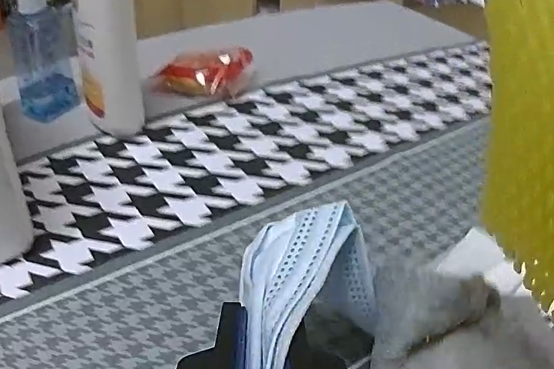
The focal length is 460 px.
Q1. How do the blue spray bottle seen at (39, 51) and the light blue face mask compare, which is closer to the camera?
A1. the light blue face mask

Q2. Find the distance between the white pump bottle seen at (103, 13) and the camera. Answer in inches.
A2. 10.3 in

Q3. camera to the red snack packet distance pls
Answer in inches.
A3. 14.2 in

